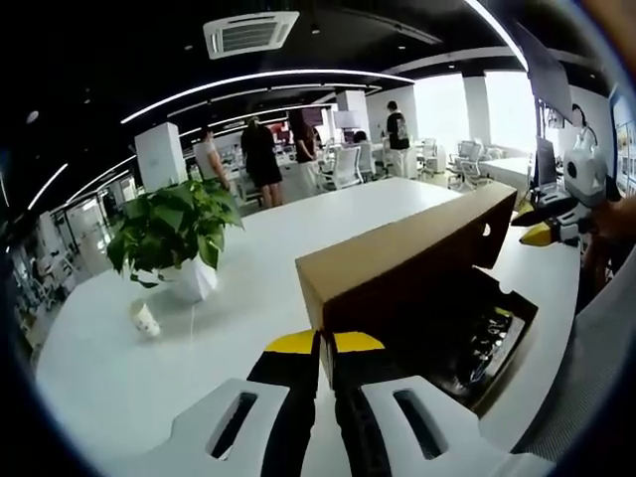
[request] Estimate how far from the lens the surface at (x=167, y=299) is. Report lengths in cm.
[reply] 47.1 cm
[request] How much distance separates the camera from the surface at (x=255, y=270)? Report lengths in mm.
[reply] 561 mm
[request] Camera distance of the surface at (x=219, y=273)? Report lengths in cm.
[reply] 57.0 cm
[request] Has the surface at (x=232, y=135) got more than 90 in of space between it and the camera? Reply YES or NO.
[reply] YES
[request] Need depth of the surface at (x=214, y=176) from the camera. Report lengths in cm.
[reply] 228.7 cm
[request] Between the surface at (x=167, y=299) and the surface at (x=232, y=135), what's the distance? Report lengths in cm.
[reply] 667.5 cm
